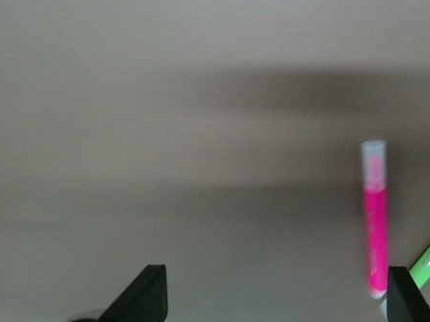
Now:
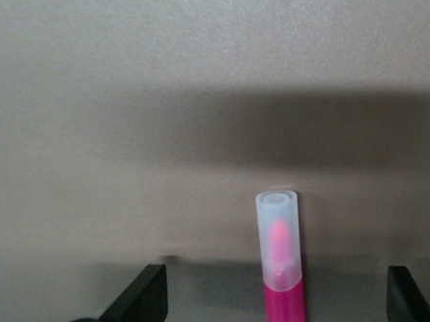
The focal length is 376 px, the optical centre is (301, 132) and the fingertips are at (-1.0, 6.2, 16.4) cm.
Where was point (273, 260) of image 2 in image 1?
[372, 176]
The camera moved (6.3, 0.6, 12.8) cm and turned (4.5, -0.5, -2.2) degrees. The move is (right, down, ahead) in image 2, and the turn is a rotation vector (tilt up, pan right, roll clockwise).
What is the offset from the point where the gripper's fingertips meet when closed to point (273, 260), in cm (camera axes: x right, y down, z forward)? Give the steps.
Match in image 1: (372, 176)
Lens distortion: small
Corrected for the turn = (372, 176) rotated by (-4.5, 0.5, 2.2) degrees = (374, 209)
Disparity in x = 374 - 273 = 101 px
Pixels from centre = 374 - 301 = 73 px
Depth = (focal length × move right - pixels from centre × move ahead) / disparity = (376 × 6.3 - 73 × 12.8) / 101 = (2368.8 - 934.4) / 101 = 1434.4 / 101 = 14.2 cm
Right of the camera = (x - centre x) × depth / focal length = (273 - 301) × 14.2 / 376 = -1.1 cm
Down from the camera = (y - centre y) × depth / focal length = (260 - 132) × 14.2 / 376 = 4.8 cm
Offset = (right, down, depth) - fingertips = (-1.1, 4.8, 14.2) - (-1.0, 6.2, 16.4) = (-0.1, -1.4, -2.2) cm
Between the fingers? maybe
